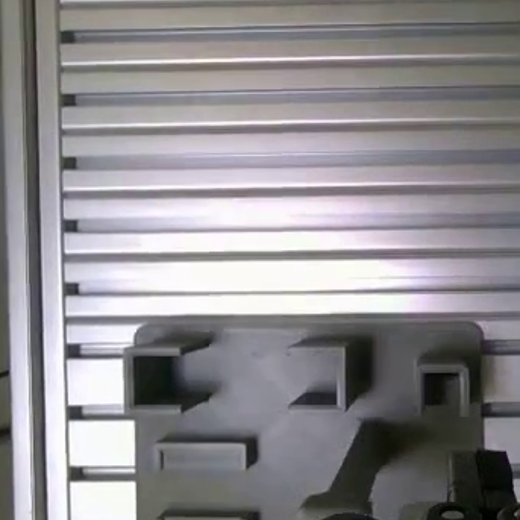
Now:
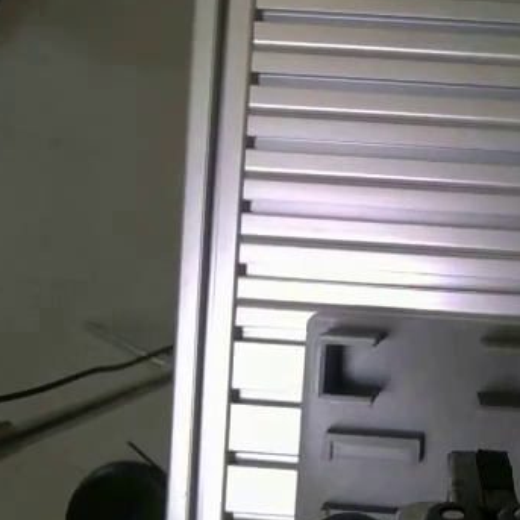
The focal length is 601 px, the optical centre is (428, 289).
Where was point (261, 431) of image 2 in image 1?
[100, 445]
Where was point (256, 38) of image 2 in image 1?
[64, 61]
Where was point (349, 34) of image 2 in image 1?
[155, 48]
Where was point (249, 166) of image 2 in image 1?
[68, 186]
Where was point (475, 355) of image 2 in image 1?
[298, 355]
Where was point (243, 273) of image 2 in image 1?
[71, 291]
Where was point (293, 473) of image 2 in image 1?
[132, 485]
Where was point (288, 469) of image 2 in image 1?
[127, 480]
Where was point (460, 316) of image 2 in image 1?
[280, 318]
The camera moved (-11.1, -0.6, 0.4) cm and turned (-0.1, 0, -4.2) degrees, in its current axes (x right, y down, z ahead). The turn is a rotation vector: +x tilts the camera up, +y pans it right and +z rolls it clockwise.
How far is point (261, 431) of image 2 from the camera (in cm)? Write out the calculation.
In image 1: (100, 445)
Lens distortion: small
With the camera's turn undone = (100, 445) rotated by (0.1, 0, 4.2) degrees = (90, 419)
Shift in x = 90 - 261 = -171 px
Pixels from centre = 90 - 428 = -338 px
Depth = (focal length * move right - pixels from centre * move ahead) / shift = (601 * (-11.1) - (-338) * 0.4) / (-171) = (-6671.1 - (-135.2)) / (-171) = -6535.9 / (-171) = 38.2 cm
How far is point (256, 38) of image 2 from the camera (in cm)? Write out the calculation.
In image 1: (64, 61)
Lens distortion: small
With the camera's turn undone = (64, 61) rotated by (0.1, 0, 4.2) degrees = (81, 34)
Shift in x = 81 - 256 = -175 px
Pixels from centre = 81 - 428 = -347 px
Depth = (focal length * move right - pixels from centre * move ahead) / shift = (601 * (-11.1) - (-347) * 0.4) / (-175) = (-6671.1 - (-138.8)) / (-175) = -6532.3 / (-175) = 37.3 cm
